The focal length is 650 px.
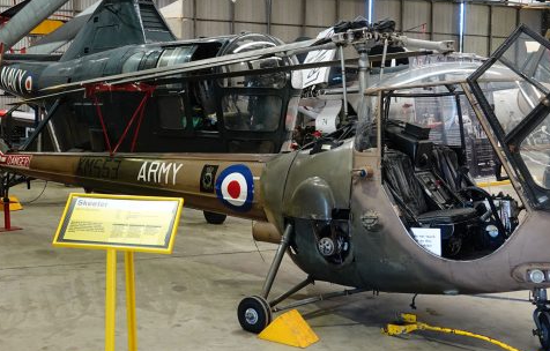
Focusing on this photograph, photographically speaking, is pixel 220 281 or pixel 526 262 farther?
pixel 220 281

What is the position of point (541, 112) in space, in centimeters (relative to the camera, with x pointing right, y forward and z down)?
(150, 371, -35)

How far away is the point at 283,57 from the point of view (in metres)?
8.36

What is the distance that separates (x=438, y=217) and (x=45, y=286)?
3478 mm

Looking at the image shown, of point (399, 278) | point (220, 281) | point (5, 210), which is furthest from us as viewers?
point (5, 210)

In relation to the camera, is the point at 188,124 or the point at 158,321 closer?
the point at 158,321

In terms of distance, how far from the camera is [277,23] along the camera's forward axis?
32.4m

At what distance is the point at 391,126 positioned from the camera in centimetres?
492

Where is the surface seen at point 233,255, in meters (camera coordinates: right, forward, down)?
(-0.46, 7.23, 0.89)

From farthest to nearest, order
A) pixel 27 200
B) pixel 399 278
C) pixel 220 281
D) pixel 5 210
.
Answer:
pixel 27 200
pixel 5 210
pixel 220 281
pixel 399 278

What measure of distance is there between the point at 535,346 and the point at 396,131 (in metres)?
1.77

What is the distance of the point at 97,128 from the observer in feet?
31.7

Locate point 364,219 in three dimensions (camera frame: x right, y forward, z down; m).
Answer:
(0.58, 4.25, 0.29)

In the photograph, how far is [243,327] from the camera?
4.59m

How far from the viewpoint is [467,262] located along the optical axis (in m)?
3.96

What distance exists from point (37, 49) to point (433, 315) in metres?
11.9

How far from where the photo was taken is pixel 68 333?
4.47 metres

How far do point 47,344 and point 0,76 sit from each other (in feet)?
30.6

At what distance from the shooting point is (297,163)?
16.1ft

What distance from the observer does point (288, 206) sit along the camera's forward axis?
476 centimetres

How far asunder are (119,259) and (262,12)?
26616 millimetres

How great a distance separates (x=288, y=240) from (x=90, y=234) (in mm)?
1753

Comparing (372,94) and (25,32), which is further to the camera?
(25,32)
